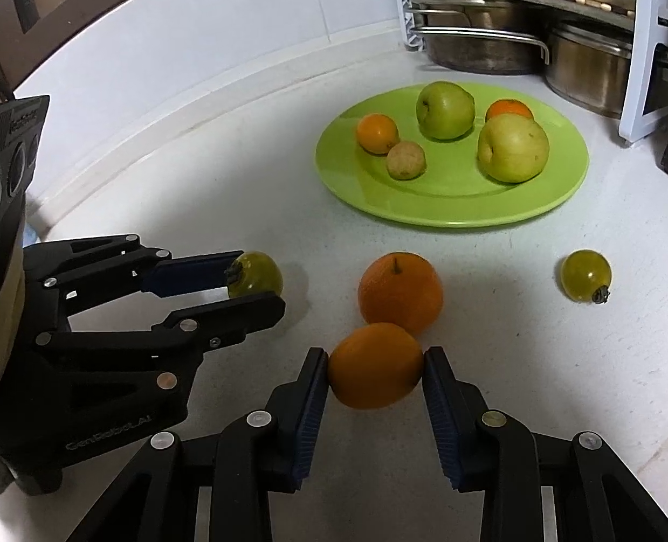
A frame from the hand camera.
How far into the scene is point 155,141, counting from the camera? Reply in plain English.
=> 17.5 in.
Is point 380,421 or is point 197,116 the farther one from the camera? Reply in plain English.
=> Point 197,116 is deeper.
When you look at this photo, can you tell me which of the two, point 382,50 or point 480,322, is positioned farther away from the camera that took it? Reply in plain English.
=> The farther one is point 382,50.
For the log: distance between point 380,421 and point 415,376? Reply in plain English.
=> approx 1.7 in
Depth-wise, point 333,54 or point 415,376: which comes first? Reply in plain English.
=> That's point 415,376.
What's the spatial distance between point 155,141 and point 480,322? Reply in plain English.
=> ~20.3 in
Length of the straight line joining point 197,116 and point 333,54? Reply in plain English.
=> Around 9.2 in.
